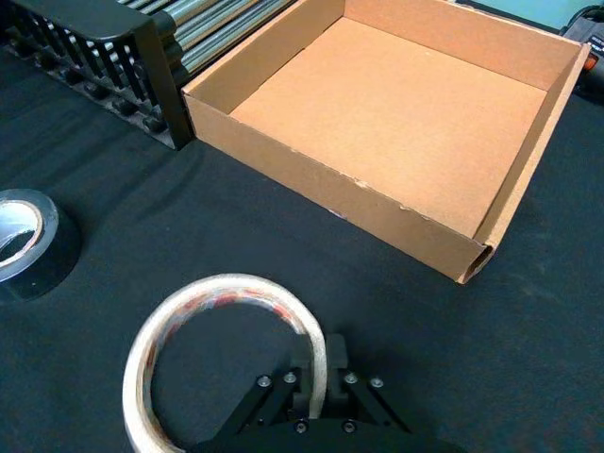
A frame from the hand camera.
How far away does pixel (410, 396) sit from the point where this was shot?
About 17.2 centimeters.
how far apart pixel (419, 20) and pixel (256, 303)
The distance is about 27.1 centimeters.
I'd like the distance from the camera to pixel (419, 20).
Roughly 30.8 centimeters from the viewpoint.
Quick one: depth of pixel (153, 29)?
I'd say 19.1 centimeters.
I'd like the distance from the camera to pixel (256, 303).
19.6 centimeters.
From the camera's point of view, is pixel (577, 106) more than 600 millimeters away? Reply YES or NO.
NO
